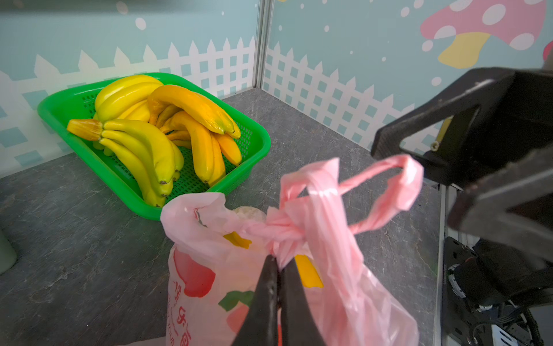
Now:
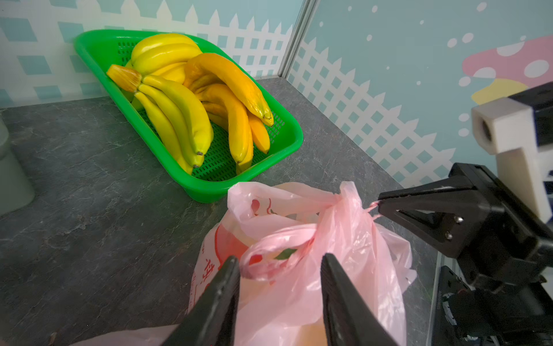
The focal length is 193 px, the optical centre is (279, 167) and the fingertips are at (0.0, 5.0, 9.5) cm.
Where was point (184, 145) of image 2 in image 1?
[152, 177]
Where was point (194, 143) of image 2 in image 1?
[156, 174]
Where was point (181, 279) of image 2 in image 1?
[163, 307]
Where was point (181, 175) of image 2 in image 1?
[142, 208]
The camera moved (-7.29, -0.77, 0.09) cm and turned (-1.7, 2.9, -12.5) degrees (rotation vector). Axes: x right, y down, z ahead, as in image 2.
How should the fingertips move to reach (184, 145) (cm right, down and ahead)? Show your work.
Match in image 1: (152, 177)
Lens distortion: small
Corrected for the turn = (152, 177) rotated by (1.7, -2.9, 12.5) degrees = (139, 142)
Disparity in x = 139 − 184 = -45 px
Pixels from centre = 139 − 279 = -140 px
Depth = (focal length × move right − pixels from centre × move ahead) ÷ disparity = (193 × (-7.29) − (-140) × 0.09) ÷ (-45) = (-1406.97 − (-12.6)) ÷ (-45) = -1394.37 ÷ (-45) = 31.0 cm
Right of the camera ≈ -15.2 cm
Down from the camera ≈ -3.4 cm
Offset = (right, down, depth) − fingertips = (-15.2, -3.4, 31.0) − (0.0, 5.0, 9.5) = (-15.2, -8.4, 21.5) cm
Would closing now pinch that exact spot? no
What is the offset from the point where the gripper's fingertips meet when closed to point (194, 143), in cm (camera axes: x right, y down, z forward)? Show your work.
Match in image 1: (156, 174)
Lens distortion: small
Corrected for the turn = (156, 174) rotated by (1.7, -2.9, 12.5) degrees = (144, 140)
Disparity in x = 144 − 194 = -50 px
Pixels from centre = 144 − 279 = -135 px
Depth = (focal length × move right − pixels from centre × move ahead) ÷ disparity = (193 × (-7.29) − (-135) × 0.09) ÷ (-50) = (-1406.97 − (-12.15)) ÷ (-50) = -1394.82 ÷ (-50) = 27.9 cm
Right of the camera ≈ -12.3 cm
Down from the camera ≈ -3.3 cm
Offset = (right, down, depth) − fingertips = (-12.3, -3.3, 27.9) − (0.0, 5.0, 9.5) = (-12.3, -8.3, 18.4) cm
Would closing now pinch that exact spot? no
